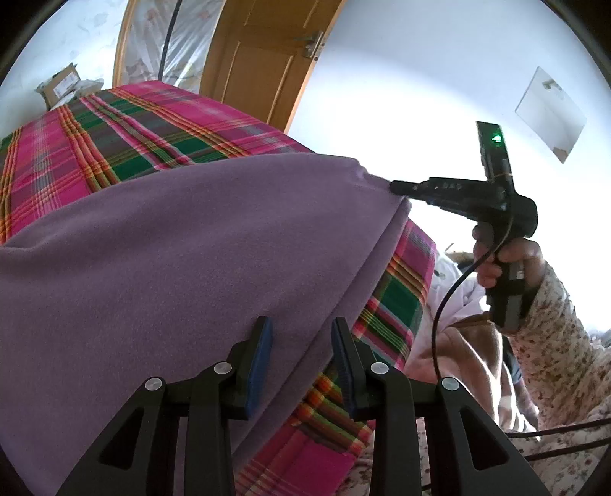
> Can you tell how far the purple fleece garment at <183, 244> is from the camera (centimeters)? Digits only. Not visible? Then just say absent.
12.9
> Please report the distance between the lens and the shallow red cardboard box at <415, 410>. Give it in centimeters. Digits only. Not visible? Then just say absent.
absent
> Is distance camera to the spot at pixel <404, 405> smaller than 13 centimetres?
yep
> please estimate depth for the spot at pixel <383, 95>
Give it in centimeters. Digits only.
102.5
